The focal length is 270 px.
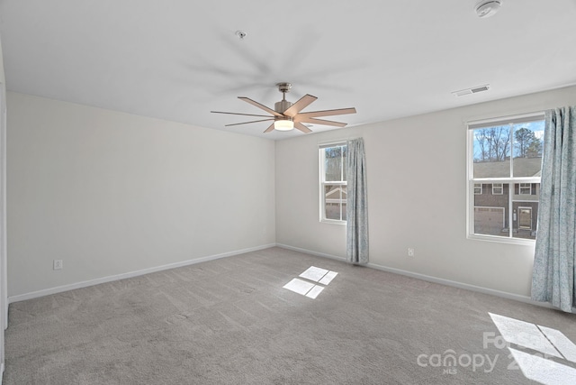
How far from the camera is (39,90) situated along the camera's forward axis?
10.6ft

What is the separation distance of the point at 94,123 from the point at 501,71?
500 centimetres

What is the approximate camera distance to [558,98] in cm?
315

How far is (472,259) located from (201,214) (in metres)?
4.40

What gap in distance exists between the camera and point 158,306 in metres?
3.25

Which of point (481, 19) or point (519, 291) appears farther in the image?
point (519, 291)

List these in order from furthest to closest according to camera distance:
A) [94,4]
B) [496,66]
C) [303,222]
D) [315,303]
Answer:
[303,222], [315,303], [496,66], [94,4]

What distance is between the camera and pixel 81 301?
3.34 m

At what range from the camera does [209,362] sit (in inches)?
87.7

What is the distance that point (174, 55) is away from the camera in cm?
240

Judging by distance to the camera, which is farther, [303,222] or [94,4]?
[303,222]

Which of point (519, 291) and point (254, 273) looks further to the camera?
point (254, 273)

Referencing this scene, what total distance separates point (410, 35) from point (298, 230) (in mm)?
4484

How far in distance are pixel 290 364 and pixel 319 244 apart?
351 cm

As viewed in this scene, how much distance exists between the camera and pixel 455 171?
3881 millimetres

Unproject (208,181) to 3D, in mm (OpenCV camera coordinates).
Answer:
(-1517, -206, 5227)

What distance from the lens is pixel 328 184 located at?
5.57 m

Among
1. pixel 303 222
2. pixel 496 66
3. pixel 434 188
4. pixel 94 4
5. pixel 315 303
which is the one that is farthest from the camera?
pixel 303 222

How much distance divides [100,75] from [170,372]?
2.87 m

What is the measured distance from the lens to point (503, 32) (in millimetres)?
2014

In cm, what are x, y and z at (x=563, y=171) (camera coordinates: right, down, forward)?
(306, -23, 304)

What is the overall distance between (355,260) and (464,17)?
12.5ft

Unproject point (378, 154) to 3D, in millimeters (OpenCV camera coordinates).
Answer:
(1551, -648, 4703)
